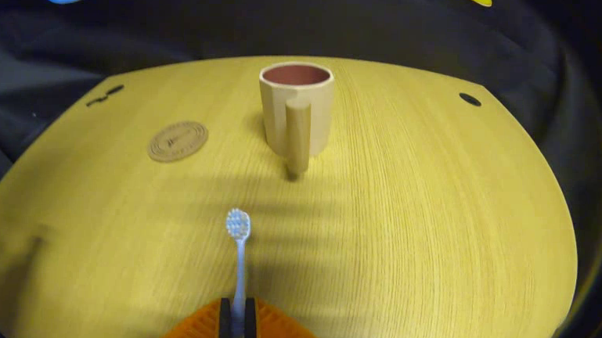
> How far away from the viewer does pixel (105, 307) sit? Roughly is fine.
14 cm
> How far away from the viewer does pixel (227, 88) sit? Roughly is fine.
44 cm
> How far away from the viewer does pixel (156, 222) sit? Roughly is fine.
22 cm
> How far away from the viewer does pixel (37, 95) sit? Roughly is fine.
45 cm
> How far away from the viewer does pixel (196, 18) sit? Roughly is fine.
45 cm
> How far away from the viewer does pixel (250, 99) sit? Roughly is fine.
40 cm
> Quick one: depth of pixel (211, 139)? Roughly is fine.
32 cm
